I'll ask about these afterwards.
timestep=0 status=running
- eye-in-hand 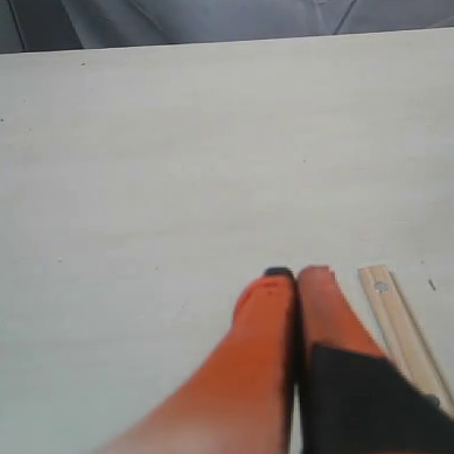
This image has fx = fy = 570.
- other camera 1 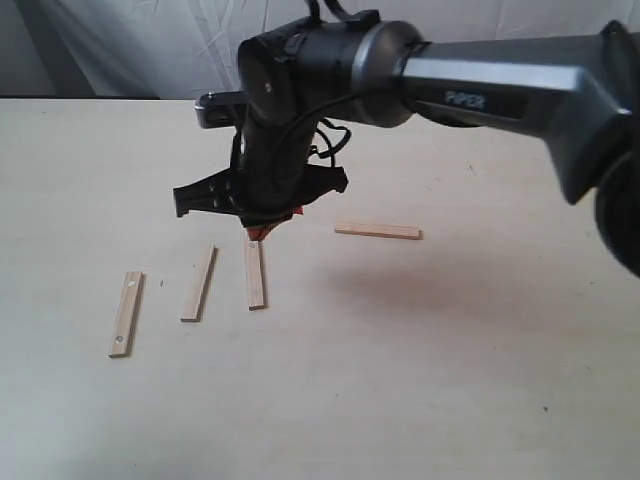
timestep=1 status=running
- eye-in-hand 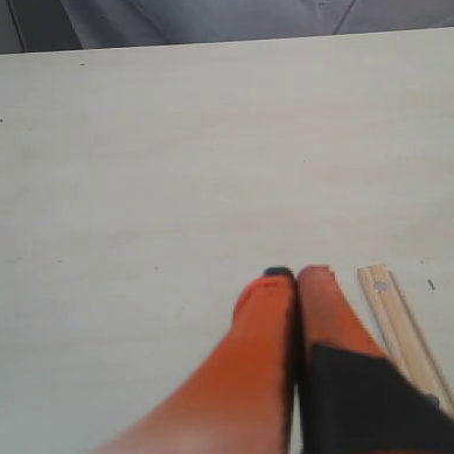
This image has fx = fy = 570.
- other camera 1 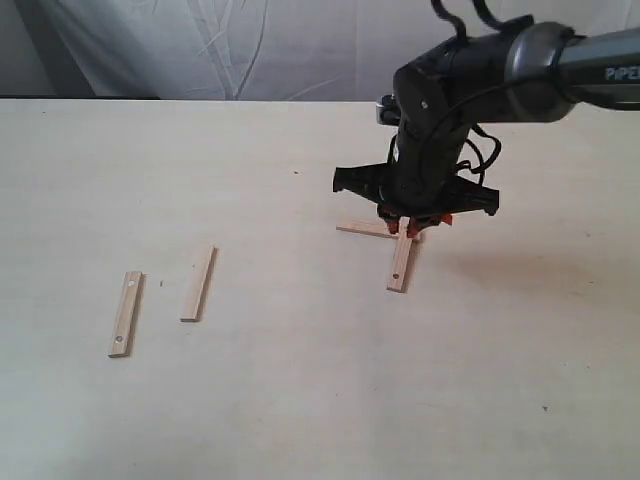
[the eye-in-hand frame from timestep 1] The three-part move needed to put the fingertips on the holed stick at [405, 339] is 60 millimetres right, 133 millimetres down and 159 millimetres forward.
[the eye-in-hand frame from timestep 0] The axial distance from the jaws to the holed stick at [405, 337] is 160 millimetres.
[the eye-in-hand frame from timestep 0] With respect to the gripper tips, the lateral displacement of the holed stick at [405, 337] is 60 millimetres right.
